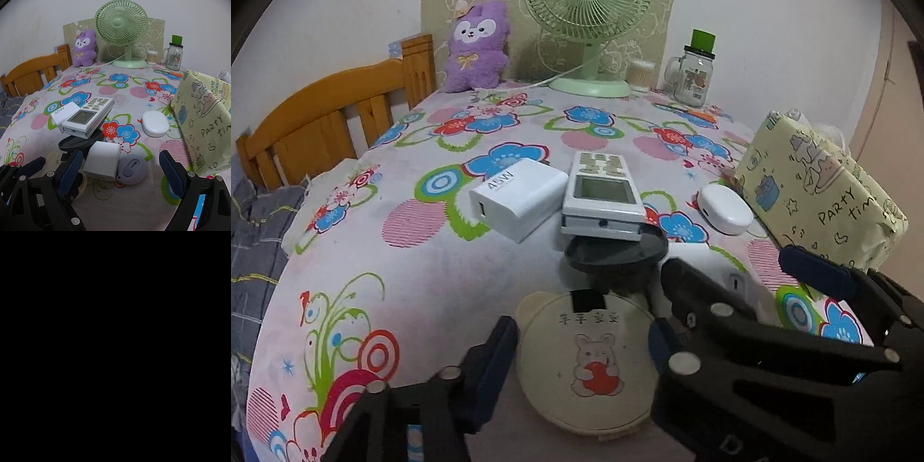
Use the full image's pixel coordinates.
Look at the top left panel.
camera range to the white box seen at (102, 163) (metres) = 0.119
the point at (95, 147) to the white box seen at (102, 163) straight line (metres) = 0.024
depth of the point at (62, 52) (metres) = 0.529
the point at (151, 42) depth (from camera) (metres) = 0.498
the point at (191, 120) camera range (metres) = 0.133
